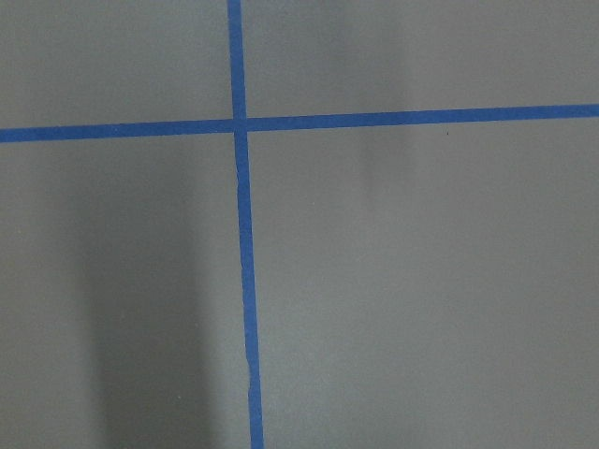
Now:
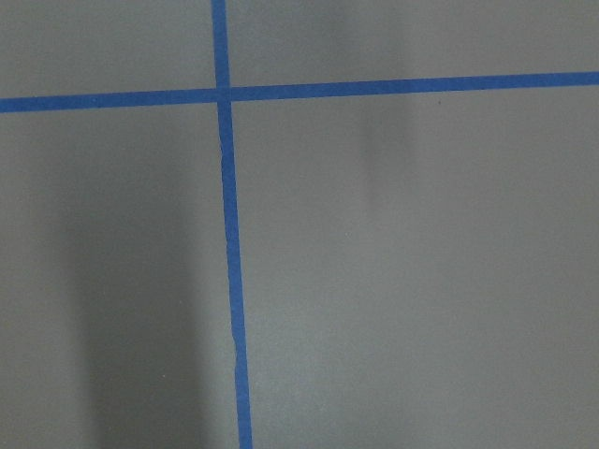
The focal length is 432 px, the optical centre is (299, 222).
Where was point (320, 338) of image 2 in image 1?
[332, 361]
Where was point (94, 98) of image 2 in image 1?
[115, 128]
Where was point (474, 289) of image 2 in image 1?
[481, 313]
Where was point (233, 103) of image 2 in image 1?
[249, 133]
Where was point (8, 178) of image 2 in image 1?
[30, 204]
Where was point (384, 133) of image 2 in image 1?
[394, 162]
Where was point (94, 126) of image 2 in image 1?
[114, 155]
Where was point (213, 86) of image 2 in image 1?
[230, 117]
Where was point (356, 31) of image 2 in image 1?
[367, 65]
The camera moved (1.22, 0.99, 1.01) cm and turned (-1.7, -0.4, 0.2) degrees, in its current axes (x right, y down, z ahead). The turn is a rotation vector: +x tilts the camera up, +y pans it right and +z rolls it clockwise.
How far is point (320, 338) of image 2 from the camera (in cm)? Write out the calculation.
Match in image 1: (332, 361)
Lens distortion: small
With the camera's turn undone = (332, 361) rotated by (1.7, 0.4, -0.2) degrees = (335, 347)
Disparity in x = 335 - 320 = 15 px
Pixels from centre = 335 - 299 = 36 px
Depth = (focal length * move right - pixels from centre * move ahead) / disparity = (432 * 1.22 - 36 * 1.01) / 15 = (527.04 - 36.36) / 15 = 490.68 / 15 = 32.7 cm
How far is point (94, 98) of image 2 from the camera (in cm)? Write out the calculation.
Match in image 1: (115, 128)
Lens distortion: small
With the camera's turn undone = (115, 128) rotated by (1.7, 0.4, -0.2) degrees = (117, 115)
Disparity in x = 117 - 94 = 23 px
Pixels from centre = 117 - 299 = -182 px
Depth = (focal length * move right - pixels from centre * move ahead) / disparity = (432 * 1.22 - (-182) * 1.01) / 23 = (527.04 - (-183.82)) / 23 = 710.86 / 23 = 30.9 cm
